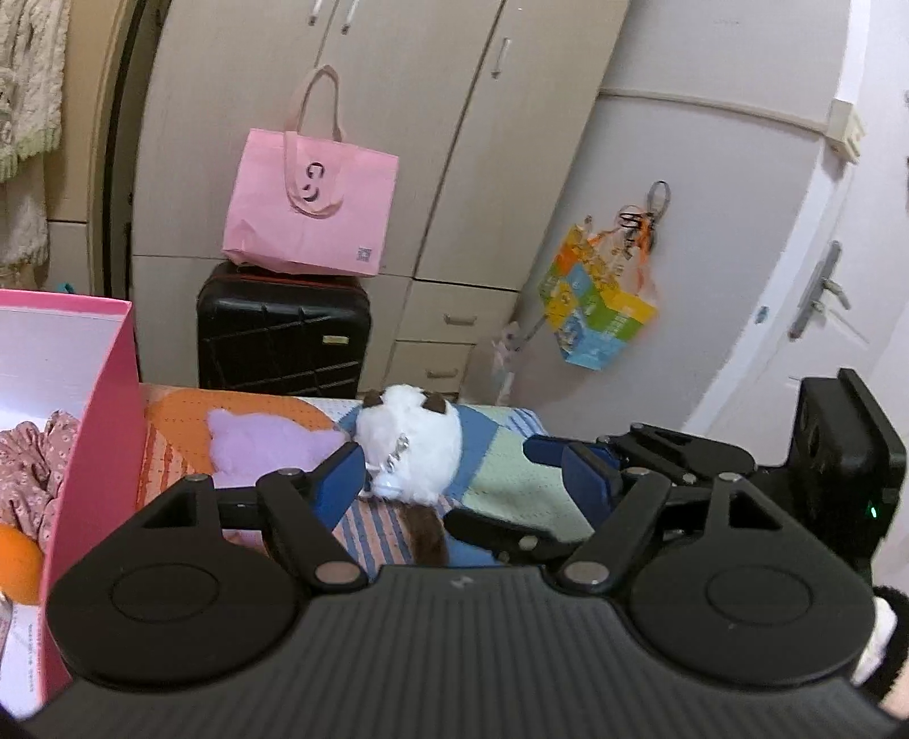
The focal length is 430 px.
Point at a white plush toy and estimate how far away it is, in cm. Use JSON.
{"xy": [408, 430], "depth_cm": 26.9}
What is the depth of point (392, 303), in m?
1.078
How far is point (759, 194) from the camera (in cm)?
57.1
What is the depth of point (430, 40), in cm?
72.6
